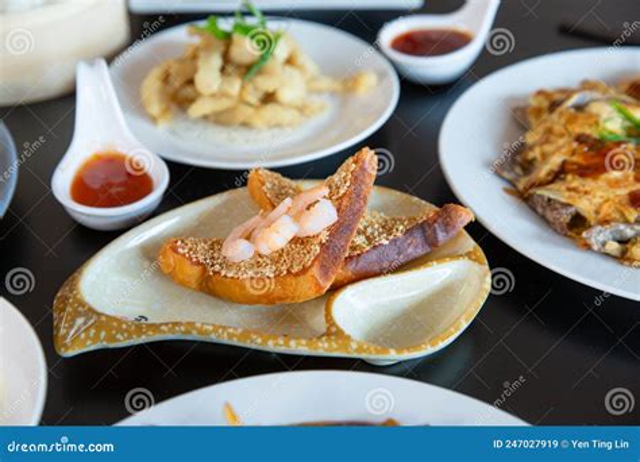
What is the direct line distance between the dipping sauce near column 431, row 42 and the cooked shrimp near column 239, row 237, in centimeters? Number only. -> 28.7
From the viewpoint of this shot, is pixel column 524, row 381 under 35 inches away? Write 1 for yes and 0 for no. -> 1
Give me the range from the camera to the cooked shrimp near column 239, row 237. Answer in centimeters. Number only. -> 73.7
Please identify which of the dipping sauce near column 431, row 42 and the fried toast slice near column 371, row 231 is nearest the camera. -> fried toast slice
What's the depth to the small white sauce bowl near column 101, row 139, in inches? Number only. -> 33.2
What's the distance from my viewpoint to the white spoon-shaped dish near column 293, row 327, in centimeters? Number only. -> 72.8
